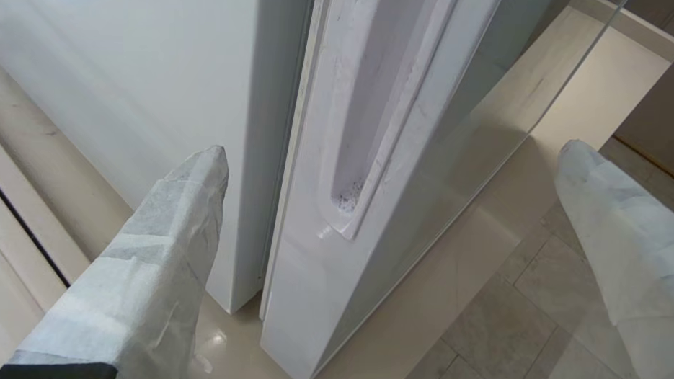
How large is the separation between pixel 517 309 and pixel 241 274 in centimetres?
140.1

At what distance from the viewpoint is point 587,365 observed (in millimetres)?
1431

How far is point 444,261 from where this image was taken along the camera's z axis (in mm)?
393

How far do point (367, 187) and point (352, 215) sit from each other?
0.047 ft

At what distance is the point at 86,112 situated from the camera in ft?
0.996

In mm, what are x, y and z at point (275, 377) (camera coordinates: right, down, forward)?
(-40, 122, 307)

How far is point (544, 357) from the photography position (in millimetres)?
1409

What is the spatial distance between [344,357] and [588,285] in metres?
1.574

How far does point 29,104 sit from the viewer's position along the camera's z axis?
16.00 inches

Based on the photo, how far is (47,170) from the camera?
37.0 centimetres

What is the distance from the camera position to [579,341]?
147.5 centimetres

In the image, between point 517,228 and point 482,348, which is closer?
point 517,228

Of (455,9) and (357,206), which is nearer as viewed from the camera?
(455,9)

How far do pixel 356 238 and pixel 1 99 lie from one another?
389 mm

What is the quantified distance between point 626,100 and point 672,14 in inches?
56.49

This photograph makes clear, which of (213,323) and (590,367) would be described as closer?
(213,323)

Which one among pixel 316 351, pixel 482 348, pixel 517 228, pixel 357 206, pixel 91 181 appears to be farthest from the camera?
pixel 482 348

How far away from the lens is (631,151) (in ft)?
6.649

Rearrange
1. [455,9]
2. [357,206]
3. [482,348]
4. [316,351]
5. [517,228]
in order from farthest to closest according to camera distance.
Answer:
[482,348] > [517,228] > [316,351] > [357,206] > [455,9]

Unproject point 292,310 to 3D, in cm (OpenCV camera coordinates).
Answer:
(-2.2, 5.9, 23.2)

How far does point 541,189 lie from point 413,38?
0.416 metres

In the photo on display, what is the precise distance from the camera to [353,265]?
17.4 centimetres

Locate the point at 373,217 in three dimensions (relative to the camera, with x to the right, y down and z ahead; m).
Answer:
(0.012, 0.009, 0.152)
